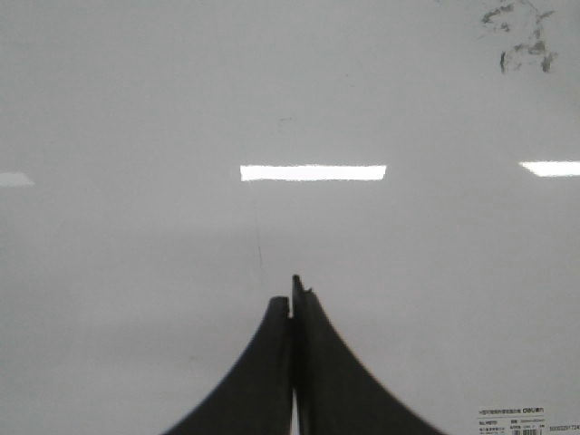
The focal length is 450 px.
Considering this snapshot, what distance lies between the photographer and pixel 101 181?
1.049 feet

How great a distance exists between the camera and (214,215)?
1.055 feet

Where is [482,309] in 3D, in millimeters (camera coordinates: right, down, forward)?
(146, 77, 336)

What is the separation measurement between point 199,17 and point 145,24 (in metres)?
0.04

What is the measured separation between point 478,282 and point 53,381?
1.043 ft

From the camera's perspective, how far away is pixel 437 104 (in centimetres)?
32.0

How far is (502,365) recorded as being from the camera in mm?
343

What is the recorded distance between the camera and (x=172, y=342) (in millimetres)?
326

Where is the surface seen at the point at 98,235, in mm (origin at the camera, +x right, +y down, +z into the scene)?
(-135, 20, 321)

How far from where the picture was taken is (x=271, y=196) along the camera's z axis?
32.1 centimetres

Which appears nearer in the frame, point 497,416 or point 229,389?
point 229,389

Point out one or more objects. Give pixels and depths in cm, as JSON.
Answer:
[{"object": "bare whiteboard", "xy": [137, 108], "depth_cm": 31.8}, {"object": "small printed label", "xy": [511, 422], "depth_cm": 34.8}]

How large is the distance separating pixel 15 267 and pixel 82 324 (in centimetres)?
6.2

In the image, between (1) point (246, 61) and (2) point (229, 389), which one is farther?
(1) point (246, 61)

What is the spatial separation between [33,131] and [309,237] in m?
0.21

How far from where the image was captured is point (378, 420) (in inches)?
2.49

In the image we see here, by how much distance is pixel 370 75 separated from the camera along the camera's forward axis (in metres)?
0.32
